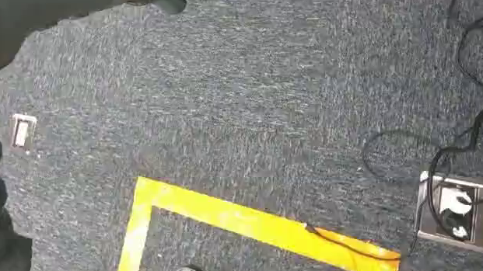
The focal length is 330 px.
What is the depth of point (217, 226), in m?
0.713
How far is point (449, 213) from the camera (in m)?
0.542
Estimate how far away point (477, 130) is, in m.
0.549
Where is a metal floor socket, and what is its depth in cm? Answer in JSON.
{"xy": [474, 220], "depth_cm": 52.7}
